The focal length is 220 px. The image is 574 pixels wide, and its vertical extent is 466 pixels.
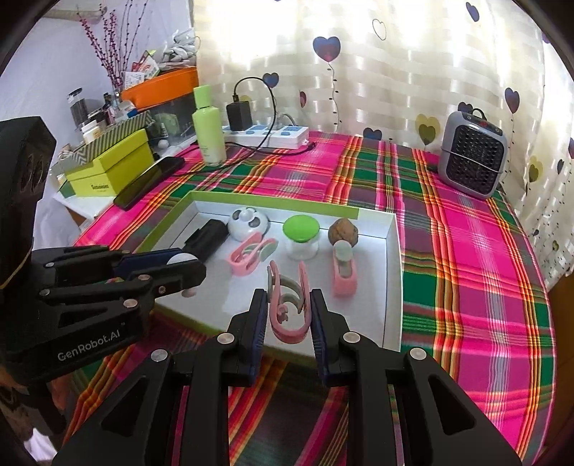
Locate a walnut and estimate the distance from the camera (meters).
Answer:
(343, 232), 0.197 meters

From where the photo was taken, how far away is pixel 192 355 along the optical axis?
72mm

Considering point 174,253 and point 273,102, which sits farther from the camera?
point 273,102

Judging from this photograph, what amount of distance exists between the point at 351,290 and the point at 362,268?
37 millimetres

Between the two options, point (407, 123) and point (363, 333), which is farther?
point (407, 123)

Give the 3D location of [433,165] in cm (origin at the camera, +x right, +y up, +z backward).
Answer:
(28.7, 14.5, -33.9)

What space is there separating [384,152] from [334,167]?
134mm

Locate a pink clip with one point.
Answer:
[287, 305]

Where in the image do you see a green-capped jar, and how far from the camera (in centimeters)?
(301, 237), 19.0 centimeters

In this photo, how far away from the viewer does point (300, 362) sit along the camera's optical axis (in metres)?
0.136

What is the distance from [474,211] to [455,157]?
3.51 inches

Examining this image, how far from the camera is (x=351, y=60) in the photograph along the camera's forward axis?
0.334 m

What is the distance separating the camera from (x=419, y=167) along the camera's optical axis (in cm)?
33.5

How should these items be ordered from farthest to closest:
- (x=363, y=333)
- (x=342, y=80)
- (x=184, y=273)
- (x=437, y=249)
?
(x=342, y=80) → (x=437, y=249) → (x=363, y=333) → (x=184, y=273)

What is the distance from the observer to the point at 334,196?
278mm

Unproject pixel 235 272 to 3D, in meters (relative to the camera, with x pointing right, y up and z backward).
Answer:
(-0.046, -0.030, -0.200)

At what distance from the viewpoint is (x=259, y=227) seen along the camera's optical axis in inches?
8.87

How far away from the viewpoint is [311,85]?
421 mm

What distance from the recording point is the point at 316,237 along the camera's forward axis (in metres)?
0.221
